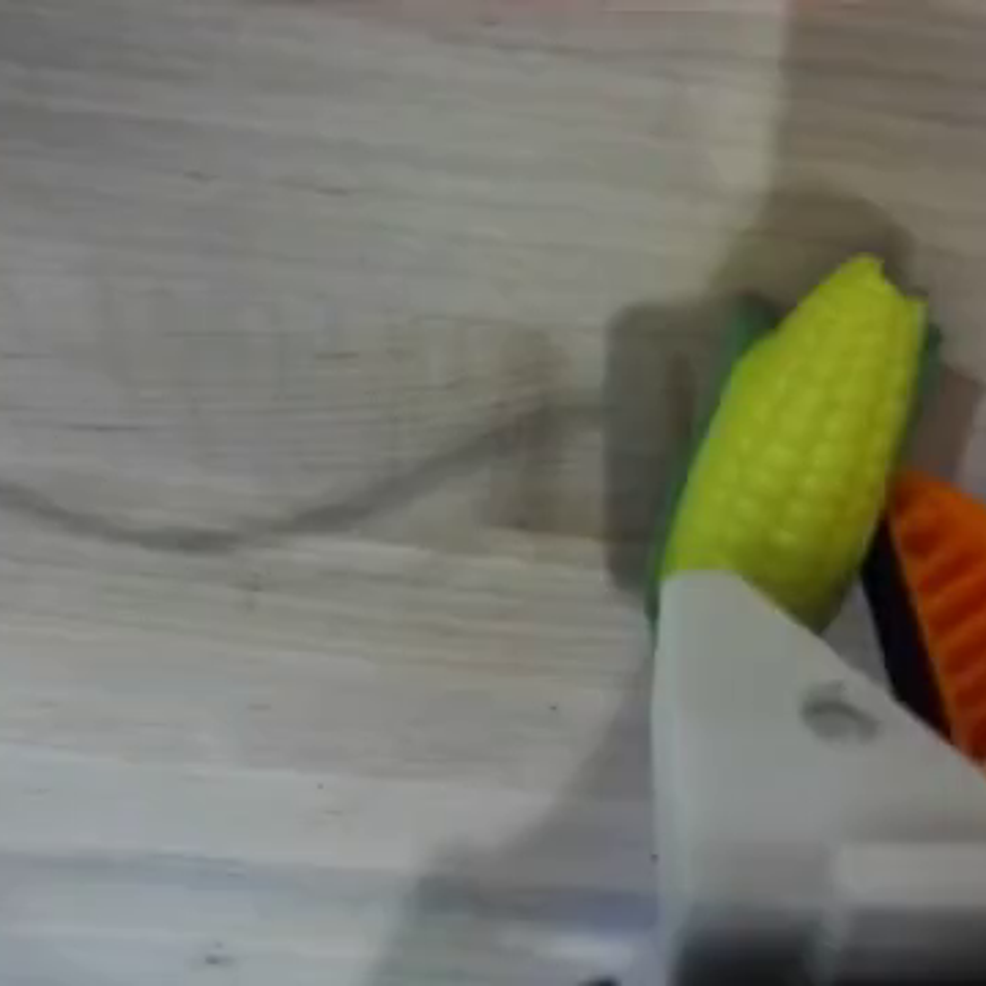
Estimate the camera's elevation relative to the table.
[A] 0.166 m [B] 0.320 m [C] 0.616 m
[A]

